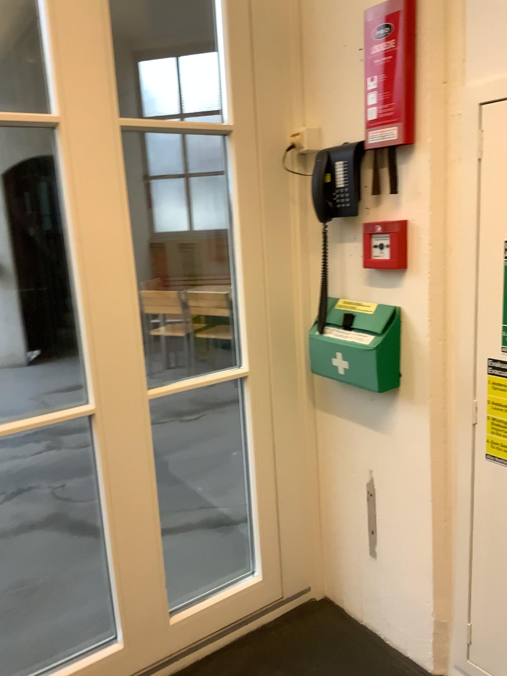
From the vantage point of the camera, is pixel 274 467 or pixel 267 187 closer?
pixel 267 187

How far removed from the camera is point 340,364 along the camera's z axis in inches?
68.1

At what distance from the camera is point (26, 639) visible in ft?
6.57

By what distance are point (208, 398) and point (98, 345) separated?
1.01 metres

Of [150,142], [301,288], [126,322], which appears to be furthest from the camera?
[150,142]

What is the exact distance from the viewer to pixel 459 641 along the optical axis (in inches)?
65.6

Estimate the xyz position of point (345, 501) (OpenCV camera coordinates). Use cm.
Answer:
(33, 60, 198)

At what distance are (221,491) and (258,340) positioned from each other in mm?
1264

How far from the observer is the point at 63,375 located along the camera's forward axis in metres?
4.19

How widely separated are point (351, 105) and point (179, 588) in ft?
6.12

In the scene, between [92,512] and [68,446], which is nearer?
[92,512]

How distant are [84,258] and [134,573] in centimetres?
97

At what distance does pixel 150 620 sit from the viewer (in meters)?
1.80

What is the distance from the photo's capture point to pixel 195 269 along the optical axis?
2.78 meters

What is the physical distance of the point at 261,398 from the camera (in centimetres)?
195

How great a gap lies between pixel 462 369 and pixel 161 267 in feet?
5.72

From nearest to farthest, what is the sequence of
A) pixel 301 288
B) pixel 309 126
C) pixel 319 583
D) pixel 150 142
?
pixel 309 126
pixel 301 288
pixel 319 583
pixel 150 142

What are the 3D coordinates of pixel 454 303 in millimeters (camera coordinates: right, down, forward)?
(544, -72, 1521)

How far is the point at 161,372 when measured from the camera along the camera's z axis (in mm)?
2996

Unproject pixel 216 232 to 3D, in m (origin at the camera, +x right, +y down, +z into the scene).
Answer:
(-0.15, -0.40, 2.30)

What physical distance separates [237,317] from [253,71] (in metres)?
0.76

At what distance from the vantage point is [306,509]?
208 centimetres

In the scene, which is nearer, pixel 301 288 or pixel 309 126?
pixel 309 126
